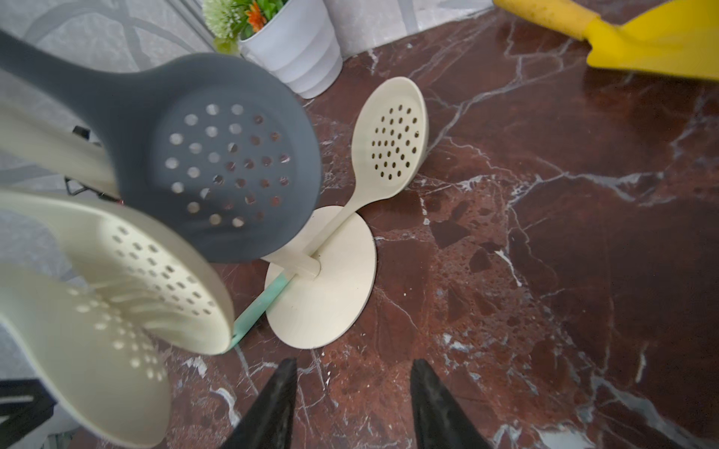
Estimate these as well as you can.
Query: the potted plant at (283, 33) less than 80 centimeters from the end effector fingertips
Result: yes
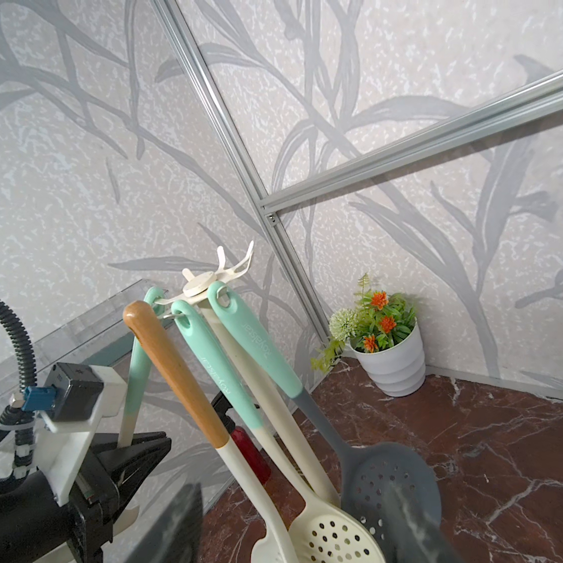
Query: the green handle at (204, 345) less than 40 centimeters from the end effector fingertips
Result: yes
